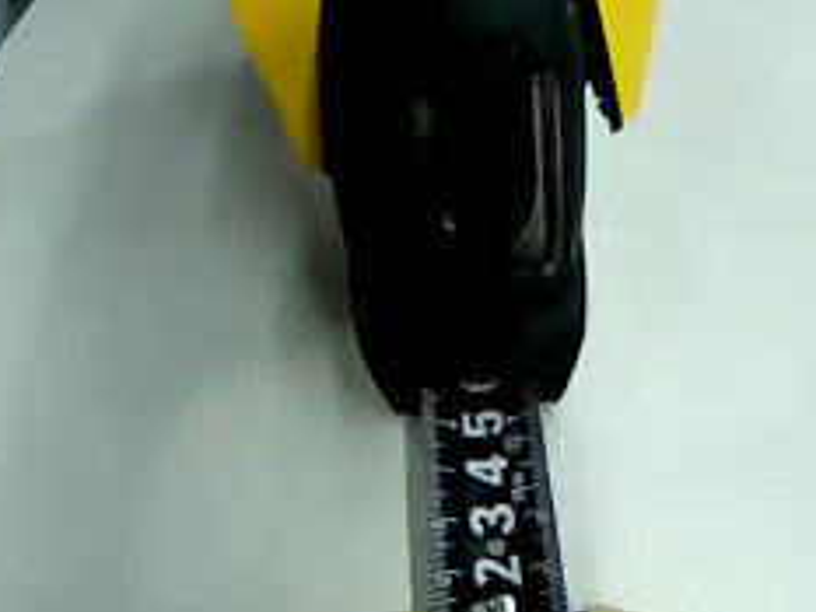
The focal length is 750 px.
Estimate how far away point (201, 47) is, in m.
0.25
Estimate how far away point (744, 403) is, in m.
0.15
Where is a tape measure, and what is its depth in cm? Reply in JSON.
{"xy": [492, 512], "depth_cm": 12.9}
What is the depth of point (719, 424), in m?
0.15
